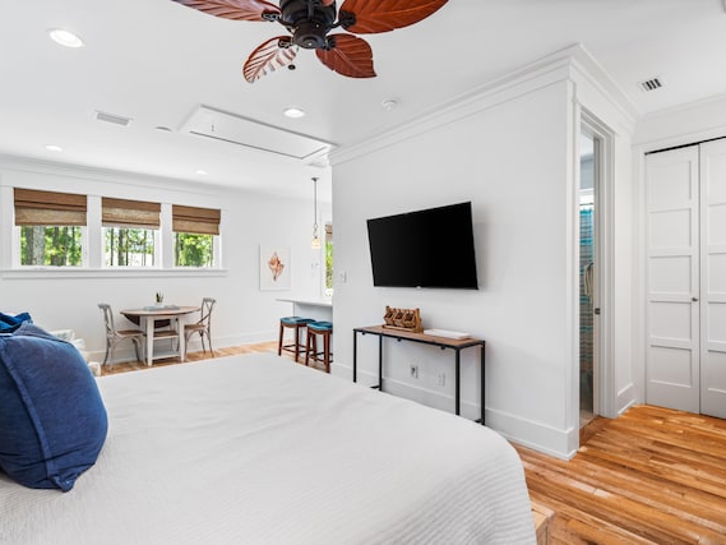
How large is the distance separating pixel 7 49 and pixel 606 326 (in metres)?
4.71

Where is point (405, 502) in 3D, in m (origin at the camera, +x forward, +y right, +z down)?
(0.97, 0.10, 0.57)

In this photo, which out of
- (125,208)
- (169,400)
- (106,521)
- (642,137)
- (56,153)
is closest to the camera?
(106,521)

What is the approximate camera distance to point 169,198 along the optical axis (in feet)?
19.2

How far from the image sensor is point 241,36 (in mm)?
2298

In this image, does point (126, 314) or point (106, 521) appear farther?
point (126, 314)

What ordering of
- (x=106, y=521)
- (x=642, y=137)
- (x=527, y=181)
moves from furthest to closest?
(x=642, y=137) > (x=527, y=181) > (x=106, y=521)

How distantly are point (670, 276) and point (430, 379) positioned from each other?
2.33 metres

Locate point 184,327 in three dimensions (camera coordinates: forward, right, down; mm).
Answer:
(5475, -2542, 777)

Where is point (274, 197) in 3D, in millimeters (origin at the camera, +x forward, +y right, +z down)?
(7034, -1605, -1365)

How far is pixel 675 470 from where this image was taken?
2510mm

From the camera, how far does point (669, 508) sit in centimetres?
212

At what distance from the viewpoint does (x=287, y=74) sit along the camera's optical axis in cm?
272

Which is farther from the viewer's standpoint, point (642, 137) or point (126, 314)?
point (126, 314)

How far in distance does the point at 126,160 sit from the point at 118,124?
1317mm

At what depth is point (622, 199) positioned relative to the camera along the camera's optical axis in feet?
11.5

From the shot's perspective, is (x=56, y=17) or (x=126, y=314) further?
(x=126, y=314)

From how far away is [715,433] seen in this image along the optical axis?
10.0 feet

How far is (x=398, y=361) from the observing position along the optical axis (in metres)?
3.78

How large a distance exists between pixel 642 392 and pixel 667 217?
63.8 inches

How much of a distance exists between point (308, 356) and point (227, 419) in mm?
3723

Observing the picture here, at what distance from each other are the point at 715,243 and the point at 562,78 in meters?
2.06

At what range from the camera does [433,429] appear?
137 cm
